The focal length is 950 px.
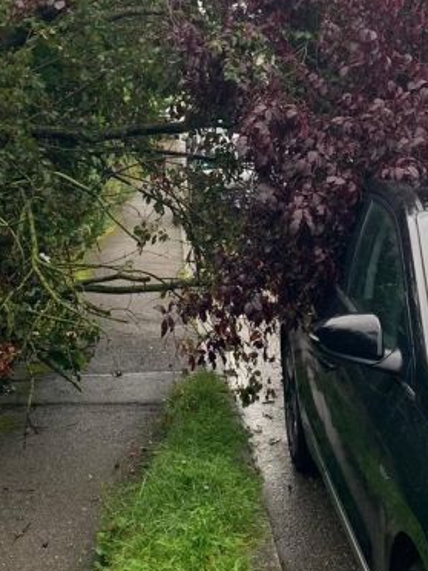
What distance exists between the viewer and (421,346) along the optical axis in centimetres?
301

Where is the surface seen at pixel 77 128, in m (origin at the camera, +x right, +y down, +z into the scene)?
(-0.97, -1.12, 6.72)

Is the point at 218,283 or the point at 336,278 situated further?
the point at 218,283

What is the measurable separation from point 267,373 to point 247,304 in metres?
2.77

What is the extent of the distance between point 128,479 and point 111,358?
333 centimetres

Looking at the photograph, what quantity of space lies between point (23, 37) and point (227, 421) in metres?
2.99

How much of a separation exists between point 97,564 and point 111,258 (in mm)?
9946

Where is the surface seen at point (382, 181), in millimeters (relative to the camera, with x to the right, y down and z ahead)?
(782, -480, 4386)

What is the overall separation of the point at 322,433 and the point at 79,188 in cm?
295

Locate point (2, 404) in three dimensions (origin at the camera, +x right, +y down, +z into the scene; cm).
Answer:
(-157, 86, 738)

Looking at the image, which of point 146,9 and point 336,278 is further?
point 146,9

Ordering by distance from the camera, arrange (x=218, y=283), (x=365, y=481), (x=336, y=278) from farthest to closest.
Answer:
(x=218, y=283) → (x=336, y=278) → (x=365, y=481)

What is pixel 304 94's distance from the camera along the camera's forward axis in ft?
17.4

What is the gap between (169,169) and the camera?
677cm

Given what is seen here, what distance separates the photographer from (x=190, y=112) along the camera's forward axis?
6.18m

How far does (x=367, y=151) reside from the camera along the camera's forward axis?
15.5 ft

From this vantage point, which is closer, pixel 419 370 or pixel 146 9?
pixel 419 370

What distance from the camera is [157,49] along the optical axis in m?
6.33

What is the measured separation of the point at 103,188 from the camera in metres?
7.23

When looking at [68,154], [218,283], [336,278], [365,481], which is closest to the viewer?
[365,481]

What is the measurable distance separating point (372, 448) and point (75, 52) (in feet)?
14.0

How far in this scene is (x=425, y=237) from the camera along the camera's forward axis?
11.3ft

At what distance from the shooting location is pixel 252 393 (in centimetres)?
647
